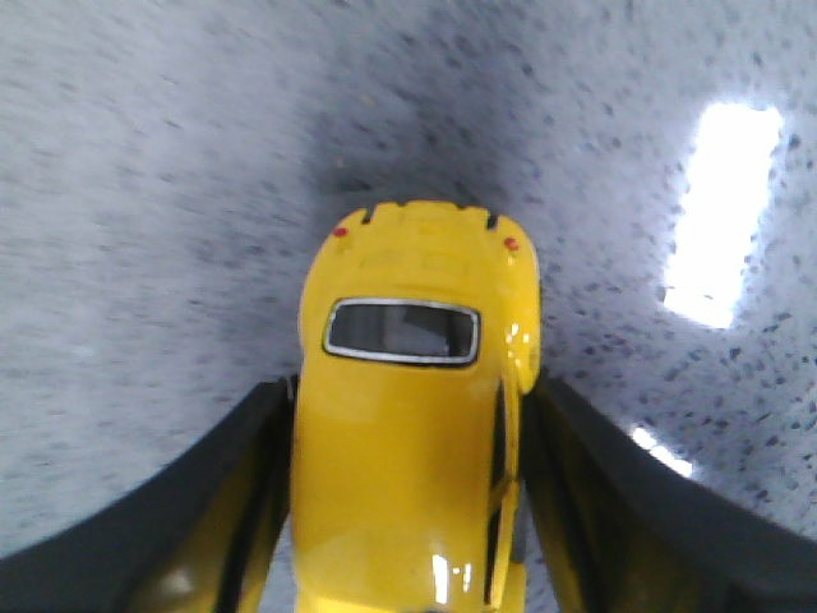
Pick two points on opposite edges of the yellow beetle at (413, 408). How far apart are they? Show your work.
Physical size ≈ 3.8 cm
Endpoints: (298, 403), (519, 414)
Apparent size = √((519 − 298)² + (414 − 403)²) = 221 px
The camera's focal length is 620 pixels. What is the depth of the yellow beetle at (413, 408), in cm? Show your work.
Depth = focal length × physical size / apparent size = 620 × 3.8 / 221 = 10.7 cm
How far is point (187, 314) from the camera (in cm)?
17.2
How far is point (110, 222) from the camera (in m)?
0.173
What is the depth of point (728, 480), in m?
0.144
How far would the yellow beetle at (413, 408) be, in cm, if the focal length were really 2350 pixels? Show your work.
Depth = focal length × physical size / apparent size = 2350 × 3.8 / 221 = 40.4 cm
